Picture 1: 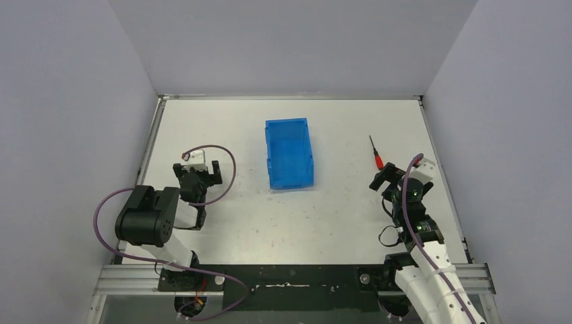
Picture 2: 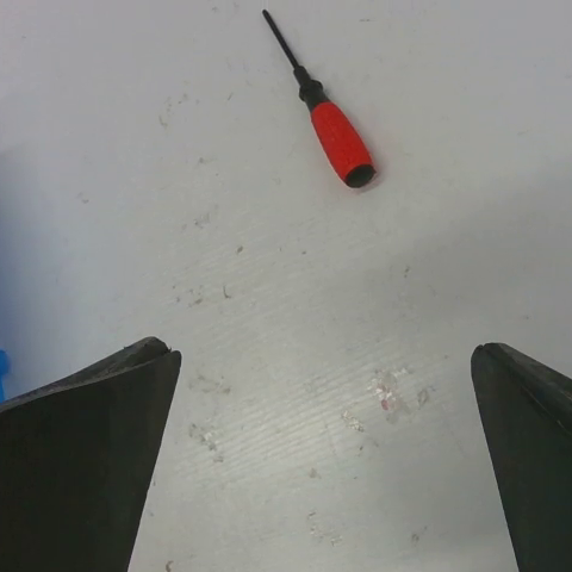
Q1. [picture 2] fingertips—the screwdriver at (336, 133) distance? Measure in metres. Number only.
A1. 0.188

